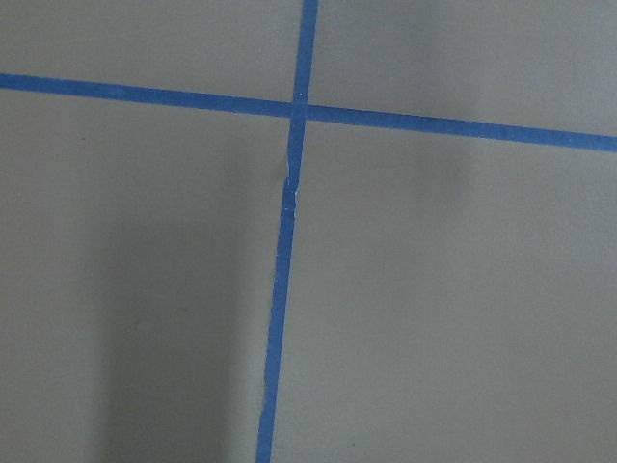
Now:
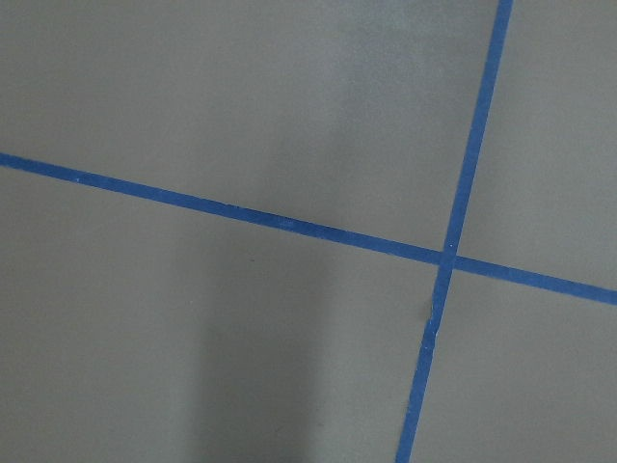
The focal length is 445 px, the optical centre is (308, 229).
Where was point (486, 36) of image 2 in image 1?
out of view
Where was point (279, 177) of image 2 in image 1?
[99, 39]
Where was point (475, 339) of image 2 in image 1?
[338, 193]
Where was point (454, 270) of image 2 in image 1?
[307, 121]
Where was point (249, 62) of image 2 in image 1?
out of view
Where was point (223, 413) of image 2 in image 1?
[74, 312]
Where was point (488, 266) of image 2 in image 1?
[342, 113]
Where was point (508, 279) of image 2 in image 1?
[365, 124]
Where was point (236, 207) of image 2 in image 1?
[55, 80]
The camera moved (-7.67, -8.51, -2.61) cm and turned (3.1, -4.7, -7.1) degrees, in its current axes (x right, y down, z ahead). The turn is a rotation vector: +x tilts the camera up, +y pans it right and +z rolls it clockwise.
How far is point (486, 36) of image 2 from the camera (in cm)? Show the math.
In image 1: out of view, so can't triangulate
Estimated depth: about 33.3 cm
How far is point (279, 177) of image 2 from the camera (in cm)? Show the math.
In image 1: (99, 39)
Lens distortion: small
Corrected for the turn = (99, 39) rotated by (-3.1, 4.7, 7.1) degrees = (168, 52)
Parallax in y = 52 - 177 = -125 px
Pixels from centre = 52 - 229 = -177 px
Depth = (focal length * move down - pixels from centre * move ahead) / parallax = (445 * (-8.51) - (-177) * (-2.61)) / (-125) = (-3786.95 - 461.97) / (-125) = -4248.92 / (-125) = 34.0 cm
